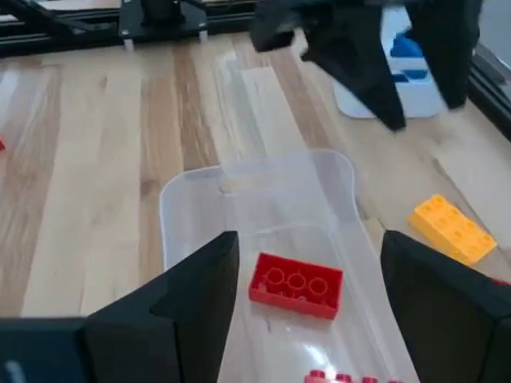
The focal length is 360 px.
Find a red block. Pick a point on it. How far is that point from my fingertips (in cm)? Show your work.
Where the fingertips would meet: pixel (312, 248), depth ≈ 10.9 cm
Red block: pixel (296, 285), depth ≈ 27.2 cm
Ahead = object depth - fingertip depth = 27.2 - 10.9 = 16.3 cm
Right of the fingertips ≈ 0.4 cm
Down from the fingertips ≈ 5.6 cm
Distance = √(ahead² + right² + down²) = √(16.3² + 0.4² + 5.6²) = 17.2 cm
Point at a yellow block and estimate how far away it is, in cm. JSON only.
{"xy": [455, 234], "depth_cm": 30.2}
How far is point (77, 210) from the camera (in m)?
0.334
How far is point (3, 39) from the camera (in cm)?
49.9
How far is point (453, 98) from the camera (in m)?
0.254
